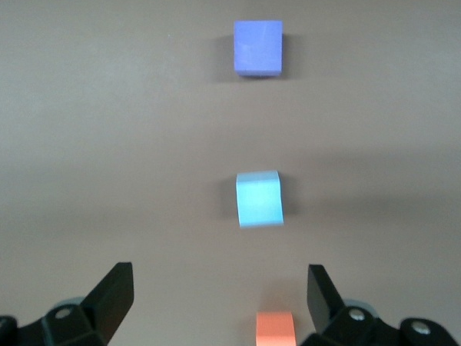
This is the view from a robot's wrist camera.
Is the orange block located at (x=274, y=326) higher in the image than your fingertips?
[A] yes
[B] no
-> B
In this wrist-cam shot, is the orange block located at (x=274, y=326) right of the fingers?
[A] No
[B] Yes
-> B
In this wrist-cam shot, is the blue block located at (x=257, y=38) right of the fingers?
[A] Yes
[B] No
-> A
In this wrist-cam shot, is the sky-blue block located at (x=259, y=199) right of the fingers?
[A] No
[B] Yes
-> B
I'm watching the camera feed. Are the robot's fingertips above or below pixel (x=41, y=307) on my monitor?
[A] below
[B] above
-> B
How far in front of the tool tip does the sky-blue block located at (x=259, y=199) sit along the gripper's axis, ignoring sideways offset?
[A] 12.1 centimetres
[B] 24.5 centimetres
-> B
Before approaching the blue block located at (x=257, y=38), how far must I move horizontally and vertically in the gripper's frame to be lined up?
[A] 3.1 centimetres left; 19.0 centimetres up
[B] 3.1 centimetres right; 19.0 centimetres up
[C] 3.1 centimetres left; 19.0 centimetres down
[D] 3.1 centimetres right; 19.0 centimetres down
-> B
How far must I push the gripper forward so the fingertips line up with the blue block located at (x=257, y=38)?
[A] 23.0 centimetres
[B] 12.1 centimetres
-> A
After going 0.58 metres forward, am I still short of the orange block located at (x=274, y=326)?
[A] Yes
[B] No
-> B
